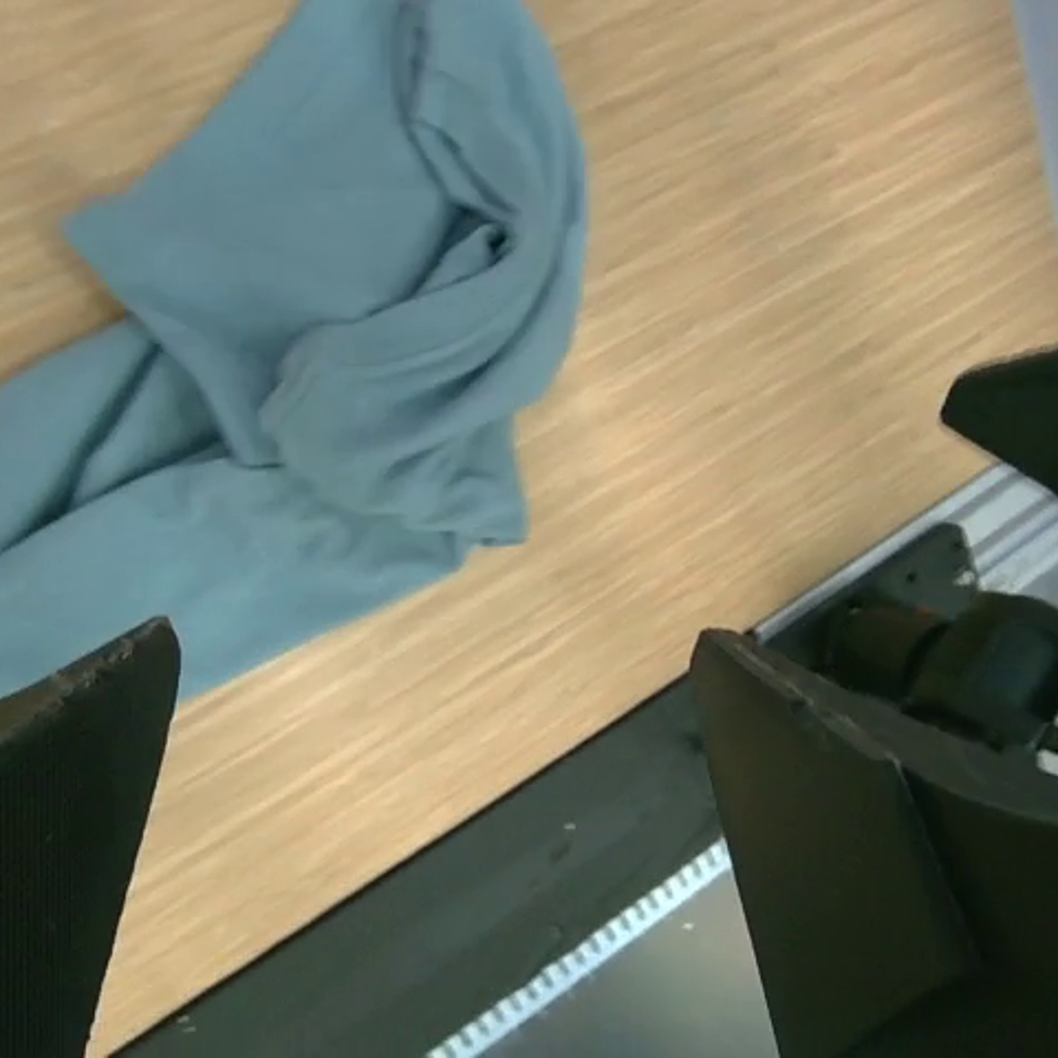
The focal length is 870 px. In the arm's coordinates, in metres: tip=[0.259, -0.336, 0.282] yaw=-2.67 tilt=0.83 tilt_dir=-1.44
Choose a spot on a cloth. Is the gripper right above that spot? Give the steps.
Cloth: pixel (344, 274)
Going straight down, the gripper lands at: (253, 520)
Offset right in the picture ~ 0.040 m
Offset up in the picture ~ 0.104 m
Picture right, in the arm's axes = (cos(yaw), sin(yaw)) = (cos(-2.67), sin(-2.67)) = (-0.891, -0.454)
Picture up, in the arm's axes = (-sin(yaw), cos(yaw)) = (0.454, -0.891)
Move = offset right * picture right + offset up * picture up = 0.040 * (-0.891, -0.454) + 0.104 * (0.454, -0.891) = (0.012, -0.111) m
New position = tip + move = (0.259, -0.336) + (0.012, -0.111) = (0.271, -0.447) m
Length of the move = sqrt(0.012**2 + (-0.111)**2) = 0.112 m
Lined up (within 0.02 m)? 0.112 >= 0.02, so no
